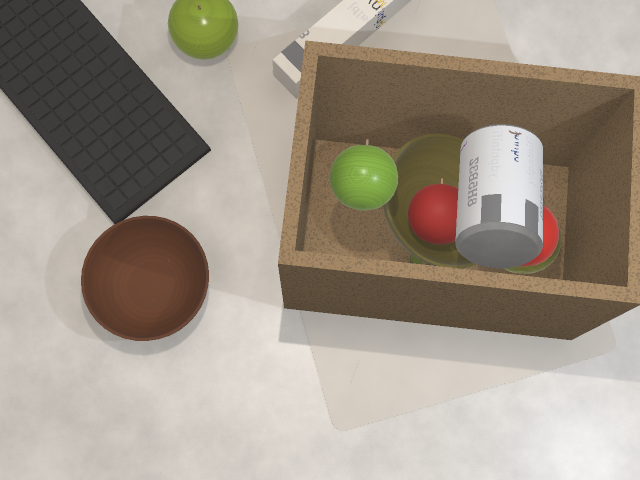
(1) how far behind the can located at (500, 197), depth-wise, is the bowl located at (145, 278)?
Solution: It's 19.7 cm deeper.
(2) Straight-line distance, the bowl located at (145, 278) to the spot at pixel (377, 238)?
Solution: roughly 24.7 cm
(3) Tell me the distance between the camera and the keyboard located at (93, 104).
Solution: About 104.6 cm.
(4) How far back from the lens is the spot at pixel (377, 238)?
Solution: I'd say 102.5 cm.
(5) What distance is there between the keyboard located at (93, 104) and the can located at (500, 197)?
Solution: Just about 47.2 cm.
(6) Assess if the spot at pixel (422, 277) is at a larger distance from the camera than the spot at pixel (61, 190).
Solution: No
(7) how far away is the spot at pixel (459, 322) from the camera in this shot
Solution: 97.4 cm.
